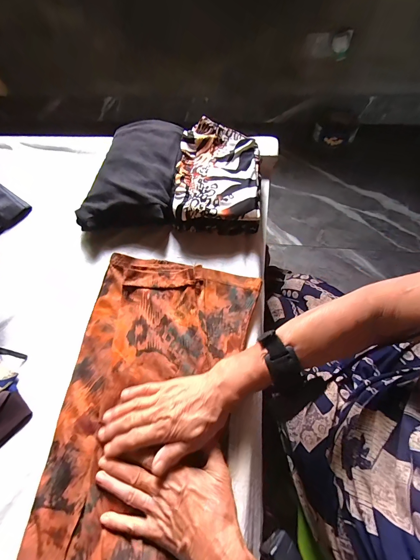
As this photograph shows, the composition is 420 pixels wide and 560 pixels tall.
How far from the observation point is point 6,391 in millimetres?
398

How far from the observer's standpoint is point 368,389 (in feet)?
1.419

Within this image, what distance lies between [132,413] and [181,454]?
7.5cm

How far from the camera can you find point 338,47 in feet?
5.547

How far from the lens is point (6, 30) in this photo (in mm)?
1479

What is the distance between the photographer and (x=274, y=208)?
1.342m

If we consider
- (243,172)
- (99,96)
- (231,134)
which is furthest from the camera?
(99,96)

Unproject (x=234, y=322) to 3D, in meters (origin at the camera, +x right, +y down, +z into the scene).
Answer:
(0.036, 0.063, 0.438)

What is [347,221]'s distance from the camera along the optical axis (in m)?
1.288

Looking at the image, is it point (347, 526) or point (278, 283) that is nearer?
point (347, 526)

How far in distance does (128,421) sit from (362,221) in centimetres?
128.2

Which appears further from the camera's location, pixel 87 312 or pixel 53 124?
pixel 53 124

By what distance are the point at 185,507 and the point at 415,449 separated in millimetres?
232

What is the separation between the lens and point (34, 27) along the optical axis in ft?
4.925

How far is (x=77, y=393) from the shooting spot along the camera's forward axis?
1.277ft

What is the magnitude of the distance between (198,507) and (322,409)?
0.222m

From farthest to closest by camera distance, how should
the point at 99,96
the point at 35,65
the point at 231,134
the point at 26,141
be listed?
the point at 99,96, the point at 35,65, the point at 26,141, the point at 231,134

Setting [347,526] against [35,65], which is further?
[35,65]

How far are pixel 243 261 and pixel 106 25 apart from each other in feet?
5.789

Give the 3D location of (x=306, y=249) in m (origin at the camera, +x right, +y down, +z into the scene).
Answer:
(0.388, -0.124, 1.173)

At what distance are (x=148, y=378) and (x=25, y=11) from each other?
6.536 feet

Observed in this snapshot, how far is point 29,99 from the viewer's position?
1.743 m

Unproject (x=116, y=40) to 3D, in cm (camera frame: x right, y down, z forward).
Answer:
(-51.2, -131.8, 160.3)
